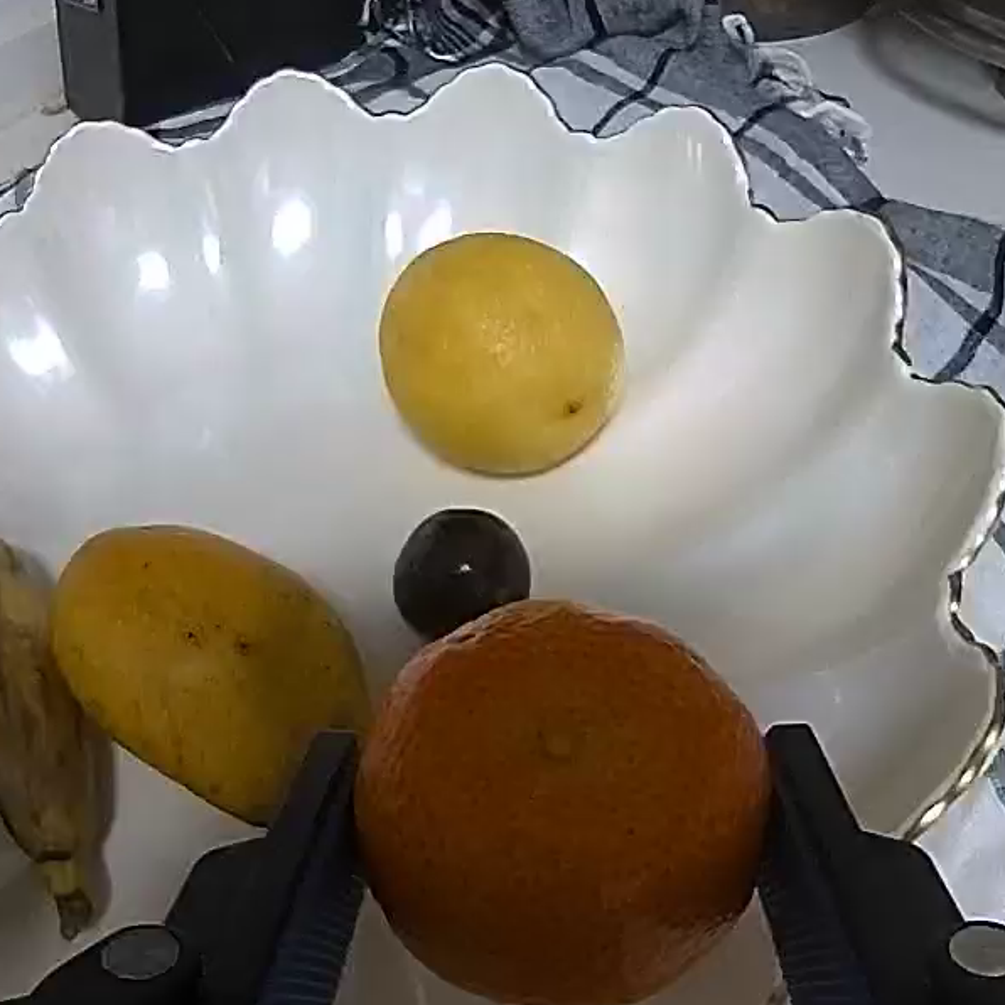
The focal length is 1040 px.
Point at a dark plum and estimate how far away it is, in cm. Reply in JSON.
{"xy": [464, 574], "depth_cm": 21.2}
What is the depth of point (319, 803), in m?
0.100
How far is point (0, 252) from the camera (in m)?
0.262
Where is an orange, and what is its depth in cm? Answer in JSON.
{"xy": [562, 801], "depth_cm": 9.4}
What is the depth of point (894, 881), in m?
0.086
